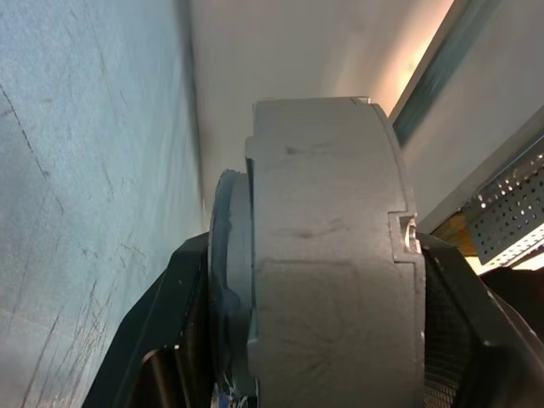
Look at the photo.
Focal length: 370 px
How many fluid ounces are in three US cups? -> Three US cups hold 24 US fluid ounces.
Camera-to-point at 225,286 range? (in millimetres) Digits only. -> 70
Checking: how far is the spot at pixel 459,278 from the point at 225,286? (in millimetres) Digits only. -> 45
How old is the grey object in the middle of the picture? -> Can't tell from the photo.
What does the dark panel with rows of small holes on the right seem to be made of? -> It looks like it is made of perforated metal.
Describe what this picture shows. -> A scuffed grey object with a curved top sits between dark gripper parts, with a scratched pale blue-grey surface on the left and pale panels behind it.
